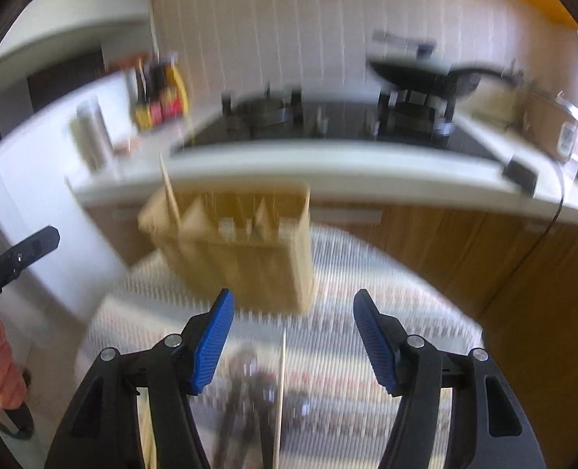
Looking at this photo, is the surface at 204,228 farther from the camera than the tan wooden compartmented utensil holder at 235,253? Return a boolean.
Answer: True
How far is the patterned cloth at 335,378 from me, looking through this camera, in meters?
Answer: It's roughly 0.228 meters from the lens.
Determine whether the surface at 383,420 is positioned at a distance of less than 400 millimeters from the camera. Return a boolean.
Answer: True
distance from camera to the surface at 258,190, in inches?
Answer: The depth is 9.8 inches.
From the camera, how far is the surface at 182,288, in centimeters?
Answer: I'd say 34.5 centimeters.
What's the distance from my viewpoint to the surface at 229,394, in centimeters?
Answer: Approximately 22.6 centimeters.
